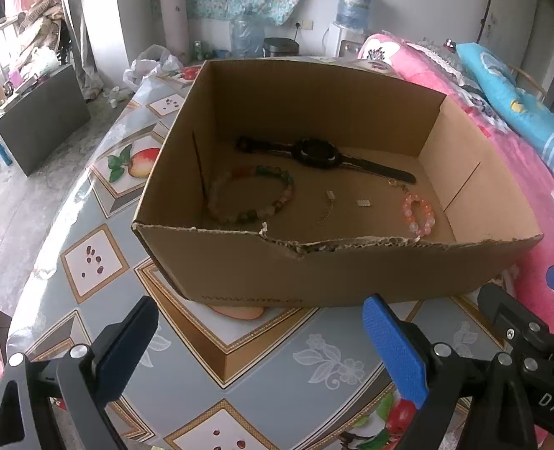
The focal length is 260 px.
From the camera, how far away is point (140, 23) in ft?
3.941

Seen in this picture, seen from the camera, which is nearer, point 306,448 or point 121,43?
point 306,448

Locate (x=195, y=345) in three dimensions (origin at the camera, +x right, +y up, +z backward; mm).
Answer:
(-63, -95, -180)

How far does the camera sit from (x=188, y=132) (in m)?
0.186

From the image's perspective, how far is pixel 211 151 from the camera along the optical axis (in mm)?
276

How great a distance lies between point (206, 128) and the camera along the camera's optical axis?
243 mm

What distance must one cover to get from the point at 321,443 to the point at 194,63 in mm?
2166

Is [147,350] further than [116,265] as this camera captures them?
No

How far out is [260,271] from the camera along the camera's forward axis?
13.9 centimetres

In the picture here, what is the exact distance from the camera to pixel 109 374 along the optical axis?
0.057 meters

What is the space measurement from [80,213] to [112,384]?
0.910 ft

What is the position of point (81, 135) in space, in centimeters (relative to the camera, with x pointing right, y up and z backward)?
(-109.9, 51.9, -108.7)

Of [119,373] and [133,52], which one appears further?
[133,52]

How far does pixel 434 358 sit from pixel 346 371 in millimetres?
138

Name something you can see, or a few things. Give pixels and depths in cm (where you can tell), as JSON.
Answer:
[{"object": "pink quilt", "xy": [552, 196]}, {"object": "pink bead bracelet", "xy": [421, 212]}, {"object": "open cardboard box", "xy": [343, 271], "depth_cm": 13.9}, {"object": "dark cabinet", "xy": [42, 116]}, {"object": "black watch", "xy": [318, 154], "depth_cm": 29.9}, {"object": "thin chain", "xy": [329, 209]}]

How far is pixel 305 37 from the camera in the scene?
5.735 ft

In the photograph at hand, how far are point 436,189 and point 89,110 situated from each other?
72.85 inches

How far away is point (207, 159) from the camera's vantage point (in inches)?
10.20
